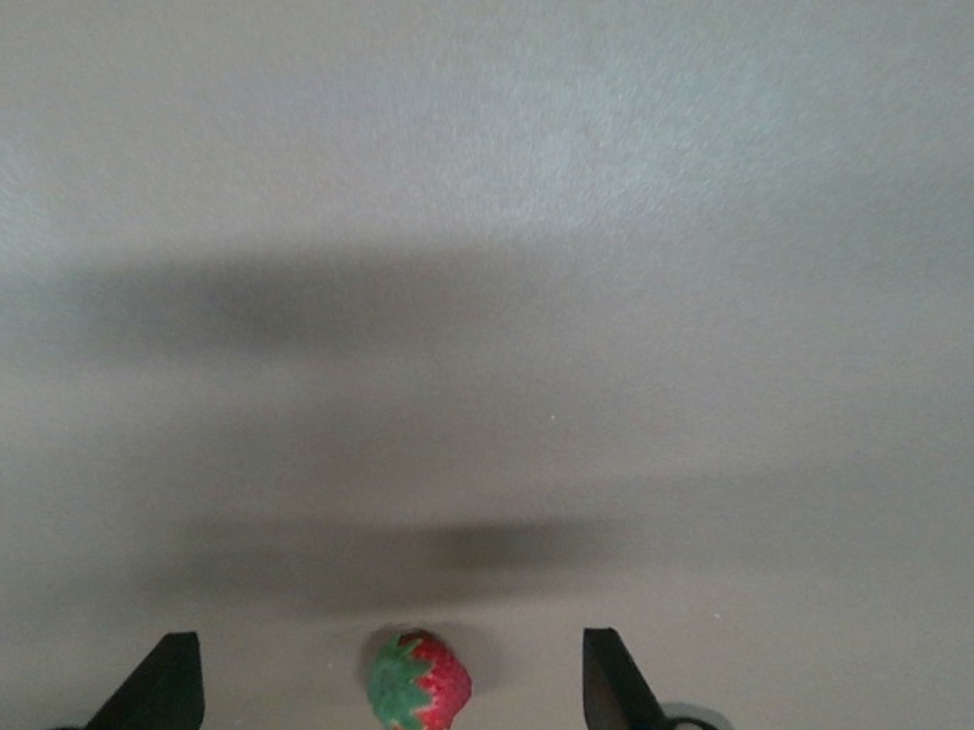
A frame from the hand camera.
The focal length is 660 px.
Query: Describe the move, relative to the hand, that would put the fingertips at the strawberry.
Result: 1 centimetre right; 4 centimetres down; 5 centimetres forward
